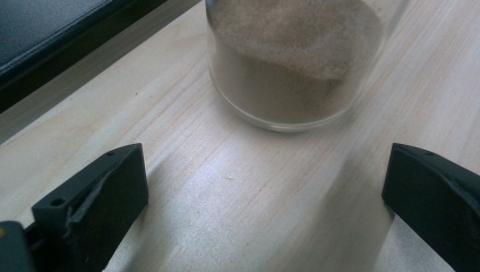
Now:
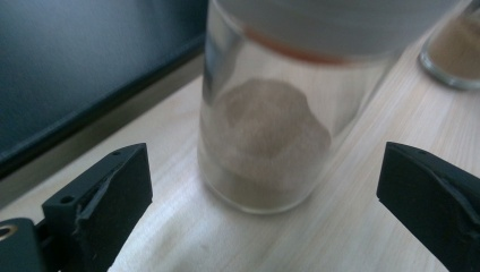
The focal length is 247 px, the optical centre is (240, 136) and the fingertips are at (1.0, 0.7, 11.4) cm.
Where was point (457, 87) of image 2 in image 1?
out of view
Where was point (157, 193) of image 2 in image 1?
[167, 123]
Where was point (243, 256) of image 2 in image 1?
[276, 185]
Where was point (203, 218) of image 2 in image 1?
[222, 144]
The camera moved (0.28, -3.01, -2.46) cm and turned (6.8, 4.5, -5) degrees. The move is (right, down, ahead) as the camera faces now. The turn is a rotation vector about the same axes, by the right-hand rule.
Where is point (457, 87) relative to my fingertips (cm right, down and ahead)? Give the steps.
In image 1: out of view, so can't triangulate
Depth by eye ≈ 22.8 cm
Right of the camera ≈ 20.4 cm
Down from the camera ≈ -4.5 cm
From the fingertips = (right, down, depth) - fingertips = (20.4, -4.5, 22.8) - (1.0, 0.7, 11.4) = (19.4, -5.2, 11.4) cm
Between the fingers? no
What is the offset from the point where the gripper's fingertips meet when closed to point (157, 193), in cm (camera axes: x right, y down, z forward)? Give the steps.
In image 1: (167, 123)
Lens distortion: small
Corrected for the turn = (167, 123) rotated by (-6.8, -4.5, 5) degrees = (146, 145)
Parallax in y = 145 - 193 = -48 px
Pixels from centre = 145 - 136 = 9 px
Depth = (focal length * move down - pixels from centre * move ahead) / parallax = (247 * (-3.01) - 9 * (-2.46)) / (-48) = (-743.47 - (-22.14)) / (-48) = -721.33 / (-48) = 15.0 cm
Right of the camera = (x - centre x) * depth / focal length = (157 - 240) * 15.0 / 247 = -5.0 cm
Down from the camera = (y - centre y) * depth / focal length = (193 - 136) * 15.0 / 247 = 3.5 cm
From the fingertips = (right, down, depth) - fingertips = (-5.0, 3.5, 15.0) - (1.0, 0.7, 11.4) = (-6.0, 2.8, 3.6) cm
Between the fingers? no
